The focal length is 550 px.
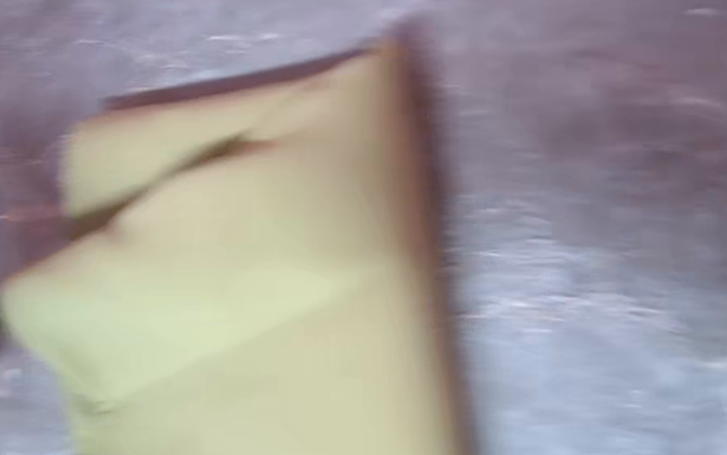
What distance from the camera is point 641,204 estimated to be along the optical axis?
18.8 centimetres

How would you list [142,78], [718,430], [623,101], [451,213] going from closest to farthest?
1. [718,430]
2. [623,101]
3. [451,213]
4. [142,78]

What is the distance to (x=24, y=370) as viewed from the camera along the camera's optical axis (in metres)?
0.31

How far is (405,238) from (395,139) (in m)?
0.03

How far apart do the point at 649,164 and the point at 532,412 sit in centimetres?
8.7

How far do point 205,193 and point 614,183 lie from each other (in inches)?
5.82

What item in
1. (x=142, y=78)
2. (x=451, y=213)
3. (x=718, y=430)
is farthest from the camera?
(x=142, y=78)

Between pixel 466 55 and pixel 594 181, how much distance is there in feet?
0.22

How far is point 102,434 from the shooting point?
0.25 metres

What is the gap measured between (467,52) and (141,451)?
213 mm

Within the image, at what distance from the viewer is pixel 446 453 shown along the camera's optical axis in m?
0.18

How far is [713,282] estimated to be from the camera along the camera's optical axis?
17.8 cm

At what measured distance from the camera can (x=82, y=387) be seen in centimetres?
25.4

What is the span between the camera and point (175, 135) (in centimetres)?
24.7

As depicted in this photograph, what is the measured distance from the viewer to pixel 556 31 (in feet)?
0.68

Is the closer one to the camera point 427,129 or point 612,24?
point 612,24

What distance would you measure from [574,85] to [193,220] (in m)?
0.15

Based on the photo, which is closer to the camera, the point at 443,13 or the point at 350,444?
the point at 350,444

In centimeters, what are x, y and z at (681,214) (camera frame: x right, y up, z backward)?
(10.0, 0.4, -18.3)

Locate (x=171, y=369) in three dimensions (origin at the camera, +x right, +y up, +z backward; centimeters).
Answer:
(-8.4, -5.7, -23.2)

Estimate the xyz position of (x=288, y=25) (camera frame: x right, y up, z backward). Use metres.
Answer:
(-0.036, 0.089, -0.257)

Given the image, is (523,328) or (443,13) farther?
(443,13)

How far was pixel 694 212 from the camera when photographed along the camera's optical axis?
18.2 cm
